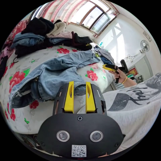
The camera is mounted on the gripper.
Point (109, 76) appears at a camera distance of 74.9 centimeters.
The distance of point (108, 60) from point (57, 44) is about 117.1 centimeters.
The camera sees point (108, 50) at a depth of 207.8 centimeters.
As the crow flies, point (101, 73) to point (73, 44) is 64.4 centimeters.
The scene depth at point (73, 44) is 63.8 centimeters.
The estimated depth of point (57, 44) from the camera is 55.9 centimeters.
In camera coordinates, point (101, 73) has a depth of 66.5 centimeters.
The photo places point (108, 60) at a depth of 103.1 centimeters.
